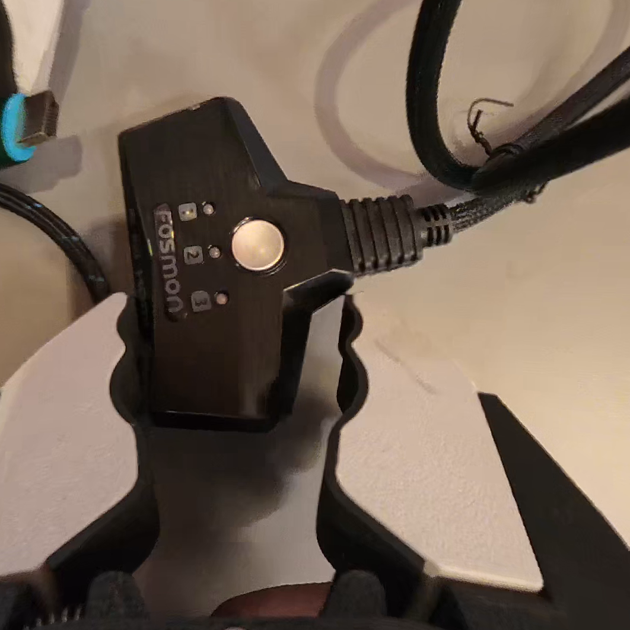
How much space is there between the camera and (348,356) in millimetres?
103

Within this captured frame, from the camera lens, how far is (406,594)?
6.7 centimetres

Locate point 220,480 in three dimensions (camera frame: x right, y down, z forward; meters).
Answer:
(-0.032, 0.053, 0.148)

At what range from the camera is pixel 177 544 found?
144mm

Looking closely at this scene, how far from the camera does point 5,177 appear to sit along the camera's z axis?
144mm

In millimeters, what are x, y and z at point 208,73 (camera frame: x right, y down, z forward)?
(-38, -81, 159)

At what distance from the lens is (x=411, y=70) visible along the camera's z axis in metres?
0.11

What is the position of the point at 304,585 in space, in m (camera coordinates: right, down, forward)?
(-0.006, 0.086, 0.150)

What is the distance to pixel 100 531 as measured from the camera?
6.2cm

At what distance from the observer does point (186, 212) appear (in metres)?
0.13

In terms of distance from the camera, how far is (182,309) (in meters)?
0.12

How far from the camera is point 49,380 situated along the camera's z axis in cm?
8.7
